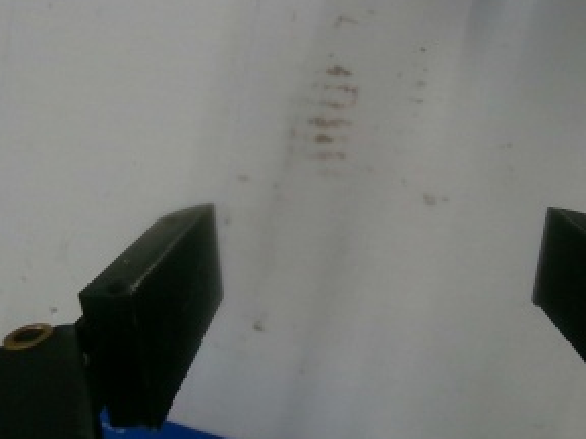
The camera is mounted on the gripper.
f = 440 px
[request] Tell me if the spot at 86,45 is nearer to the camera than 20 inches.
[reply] yes
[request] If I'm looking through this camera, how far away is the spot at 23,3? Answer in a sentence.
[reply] Measured from the camera, the spot at 23,3 is 13.1 inches away.
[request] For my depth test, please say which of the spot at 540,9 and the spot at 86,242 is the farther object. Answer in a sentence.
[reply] Of the spot at 540,9 and the spot at 86,242, the more distant from the viewpoint is the spot at 86,242.
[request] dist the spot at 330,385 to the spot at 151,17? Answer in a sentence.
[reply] The distance of the spot at 330,385 from the spot at 151,17 is about 11.1 inches.
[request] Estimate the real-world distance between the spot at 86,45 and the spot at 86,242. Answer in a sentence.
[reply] The direct distance between the spot at 86,45 and the spot at 86,242 works out to 5.5 inches.
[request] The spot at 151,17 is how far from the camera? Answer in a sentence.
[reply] The estimated depth of the spot at 151,17 from the camera is 12.3 inches.
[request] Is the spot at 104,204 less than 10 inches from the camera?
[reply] no
